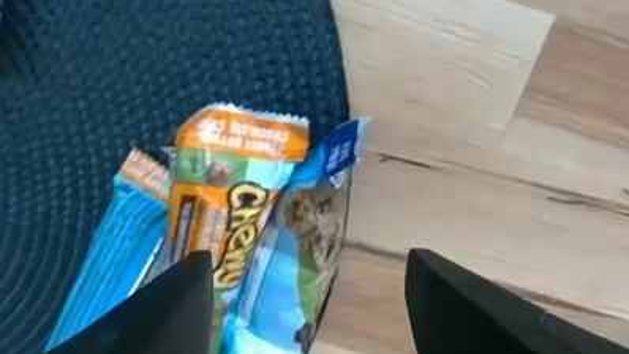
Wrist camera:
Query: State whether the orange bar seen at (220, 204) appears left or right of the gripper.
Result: left
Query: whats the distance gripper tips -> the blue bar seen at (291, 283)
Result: roughly 50 mm
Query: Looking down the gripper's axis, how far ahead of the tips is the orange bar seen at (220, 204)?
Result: roughly 42 mm
